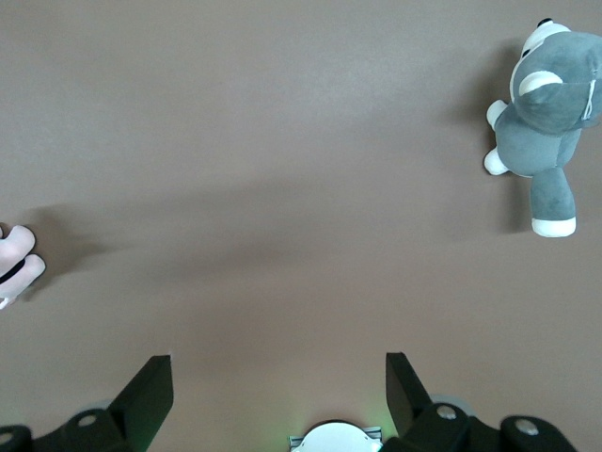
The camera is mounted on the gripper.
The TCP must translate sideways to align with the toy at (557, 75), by two hundred ninety-seven millimetres to the right.
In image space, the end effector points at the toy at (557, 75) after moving up.
